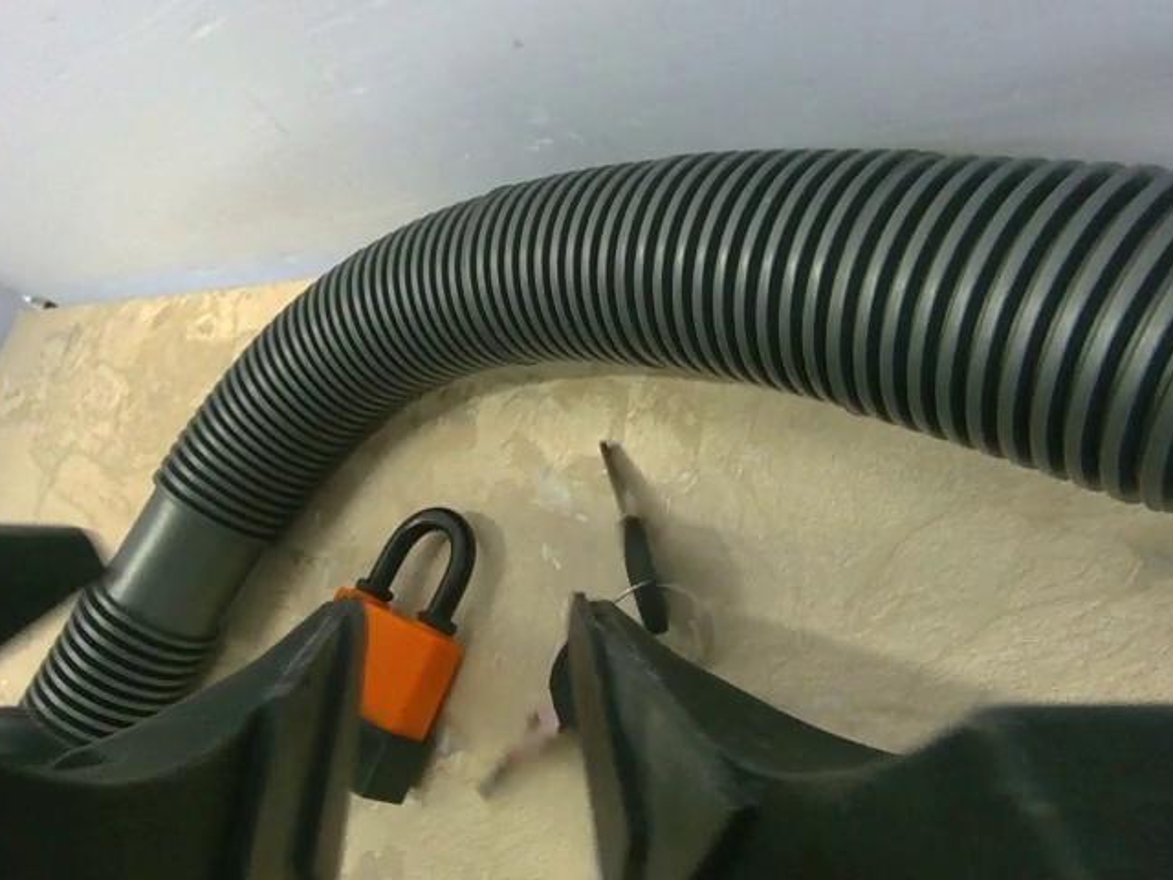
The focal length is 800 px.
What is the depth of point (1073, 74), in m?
0.13
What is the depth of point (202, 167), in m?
0.29
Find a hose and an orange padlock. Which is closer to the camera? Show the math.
Hose: at (992, 301), depth ~ 11.2 cm
Orange padlock: at (415, 649), depth ~ 19.5 cm
Compare the depths: 11.2 < 19.5
Closer: hose
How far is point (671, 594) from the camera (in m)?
0.17
